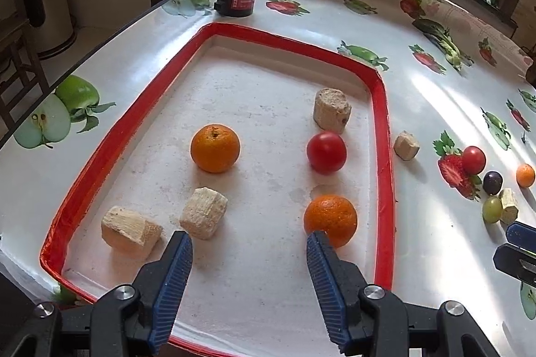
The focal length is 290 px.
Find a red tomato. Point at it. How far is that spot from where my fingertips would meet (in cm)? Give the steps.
Where the fingertips would meet: pixel (248, 238), depth ~ 13.1 cm
Red tomato: pixel (325, 149), depth ~ 20.8 cm
Forward = object depth - fingertip depth = 20.8 - 13.1 = 7.7 cm
Right of the fingertips ~ 5.8 cm
Down from the fingertips ~ -4.5 cm
Straight-line distance = sqrt(forward**2 + right**2 + down**2) = sqrt(7.7**2 + 5.8**2 + (-4.5)**2) = 10.6 cm
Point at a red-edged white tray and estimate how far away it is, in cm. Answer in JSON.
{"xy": [248, 305], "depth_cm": 15.8}
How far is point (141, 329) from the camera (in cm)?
6.5
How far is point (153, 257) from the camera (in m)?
0.166
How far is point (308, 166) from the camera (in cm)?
22.8
